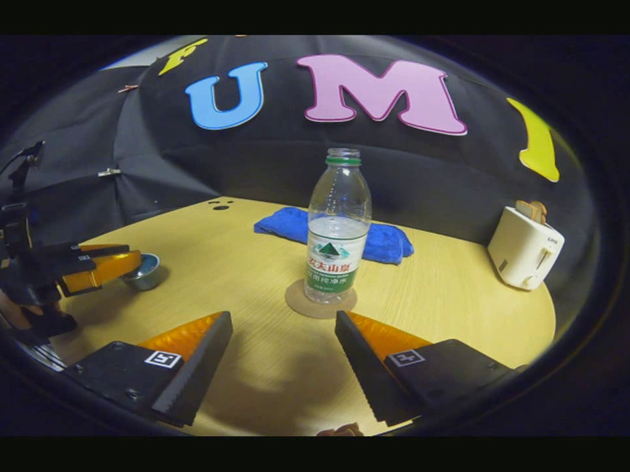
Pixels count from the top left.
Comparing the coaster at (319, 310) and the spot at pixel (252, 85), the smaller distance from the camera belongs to the coaster at (319, 310).
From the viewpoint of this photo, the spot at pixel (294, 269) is 331 millimetres away.
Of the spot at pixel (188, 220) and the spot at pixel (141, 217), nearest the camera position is the spot at pixel (188, 220).
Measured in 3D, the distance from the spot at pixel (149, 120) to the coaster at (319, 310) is 791 millimetres.
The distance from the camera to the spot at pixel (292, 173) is 539 millimetres.
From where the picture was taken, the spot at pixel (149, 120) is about 417 millimetres away.
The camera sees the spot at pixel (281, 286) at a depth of 289 millimetres.
